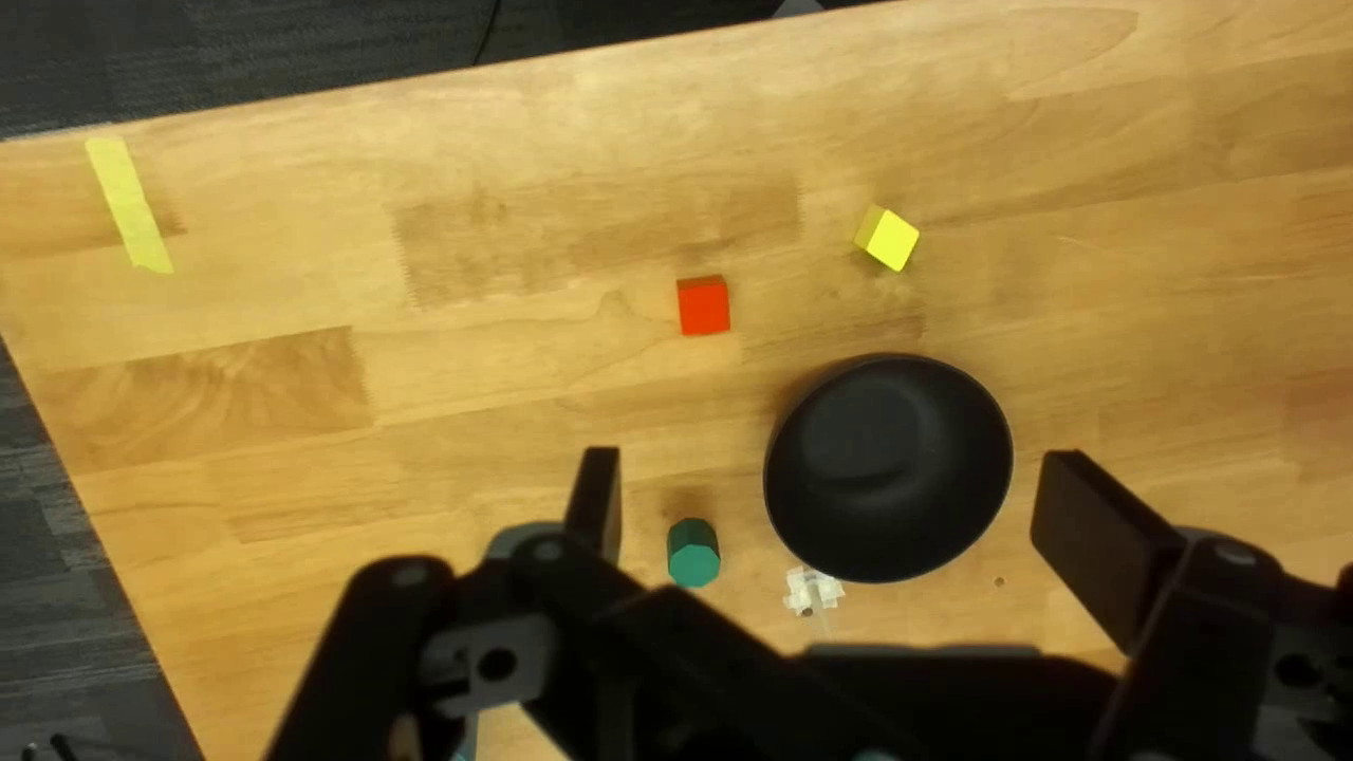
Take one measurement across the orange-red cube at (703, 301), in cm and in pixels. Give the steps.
True size ≈ 3.9 cm
Edges: (701, 277), (707, 334)
Size in the image = √((707 - 701)² + (334 - 277)²) = 57 px
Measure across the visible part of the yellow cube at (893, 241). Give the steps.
True size ≈ 3.8 cm
Edges: (863, 222), (911, 253)
Size in the image = √((911 - 863)² + (253 - 222)²) = 57 px
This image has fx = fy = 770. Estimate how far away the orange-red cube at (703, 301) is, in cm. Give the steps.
Distance = focal length × true size / size in the image = 770 × 3.9 / 57 = 52.7 cm
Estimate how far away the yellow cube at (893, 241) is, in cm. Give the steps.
Distance = focal length × true size / size in the image = 770 × 3.8 / 57 = 51.3 cm
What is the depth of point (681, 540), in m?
0.576
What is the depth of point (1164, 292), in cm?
55.4
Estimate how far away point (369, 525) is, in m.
0.591
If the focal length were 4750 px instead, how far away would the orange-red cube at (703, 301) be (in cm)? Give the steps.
Distance = focal length × true size / size in the image = 4750 × 3.9 / 57 = 325.0 cm
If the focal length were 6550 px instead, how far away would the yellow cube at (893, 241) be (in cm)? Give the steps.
Distance = focal length × true size / size in the image = 6550 × 3.8 / 57 = 436.7 cm
